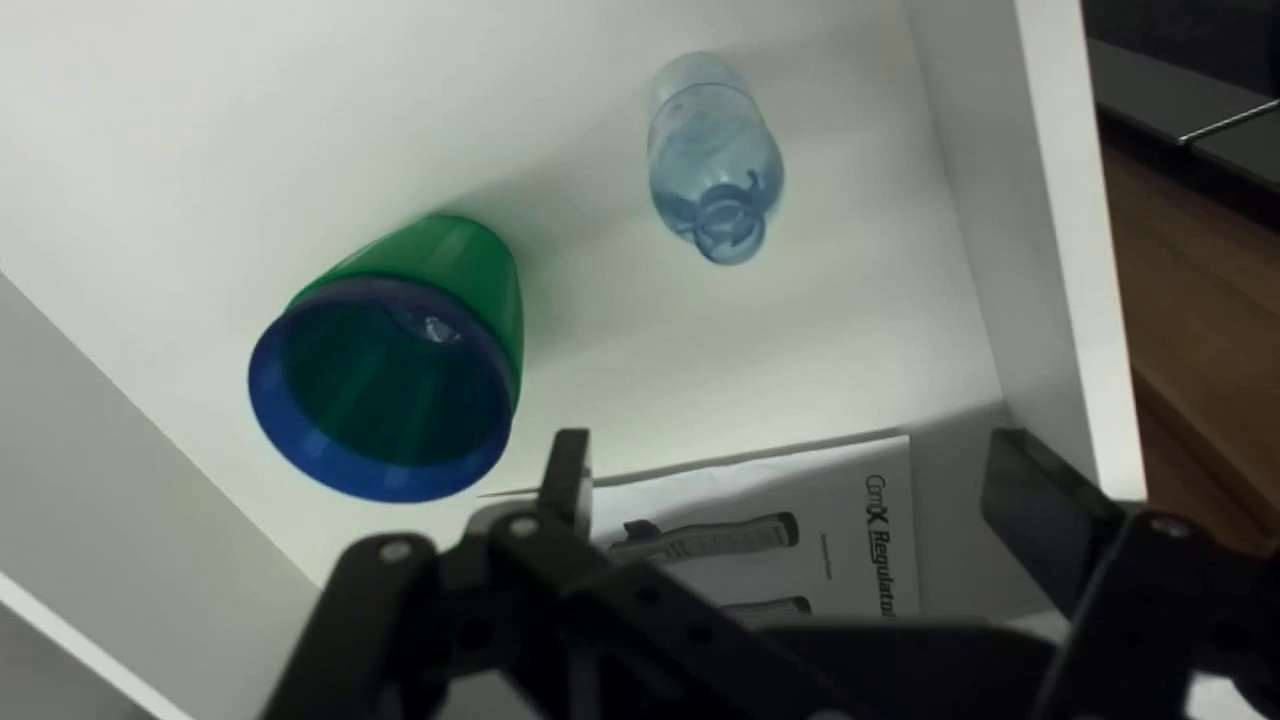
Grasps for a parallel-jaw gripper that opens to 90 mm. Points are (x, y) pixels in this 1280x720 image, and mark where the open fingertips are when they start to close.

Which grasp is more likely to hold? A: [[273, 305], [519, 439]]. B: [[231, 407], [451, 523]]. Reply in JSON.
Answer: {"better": "A", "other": "misses"}

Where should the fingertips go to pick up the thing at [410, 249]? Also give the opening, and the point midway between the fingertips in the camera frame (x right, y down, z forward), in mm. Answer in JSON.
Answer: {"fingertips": [[276, 298], [524, 432]], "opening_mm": 90, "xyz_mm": [-79, 2, 244]}

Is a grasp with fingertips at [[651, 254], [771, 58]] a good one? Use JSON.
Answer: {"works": true}

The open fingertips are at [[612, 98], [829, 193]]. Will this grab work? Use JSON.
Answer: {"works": true}

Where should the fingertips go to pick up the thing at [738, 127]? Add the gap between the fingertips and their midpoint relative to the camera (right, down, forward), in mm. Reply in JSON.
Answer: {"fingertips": [[612, 175], [819, 146]], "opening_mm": 59, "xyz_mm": [20, -57, 208]}

